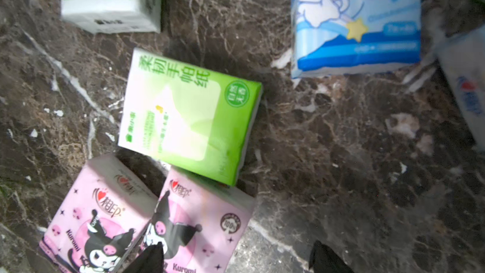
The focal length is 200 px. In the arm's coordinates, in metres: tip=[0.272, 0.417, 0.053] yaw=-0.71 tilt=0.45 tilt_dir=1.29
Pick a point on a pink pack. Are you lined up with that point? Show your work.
Pink pack: pixel (199, 233)
Spot straight below the gripper: (239, 240)
Gap right in the picture ≈ -0.022 m
Gap up in the picture ≈ 0.002 m
Picture right, in the arm's axes = (cos(yaw), sin(yaw)) = (cos(-0.71), sin(-0.71)) = (0.758, -0.652)
Picture up, in the arm's axes = (-sin(yaw), cos(yaw)) = (0.652, 0.758)
Move = gap right × picture right + gap up × picture up = -0.022 × (0.758, -0.652) + 0.002 × (0.652, 0.758) = (-0.015, 0.016) m
Target = tip + move = (0.272, 0.417) + (-0.015, 0.016) = (0.257, 0.433) m
Length of the move = √((-0.015)² + 0.016²) = 0.022 m
Lined up (within 0.02 m)? 0.022 ≥ 0.02, so no
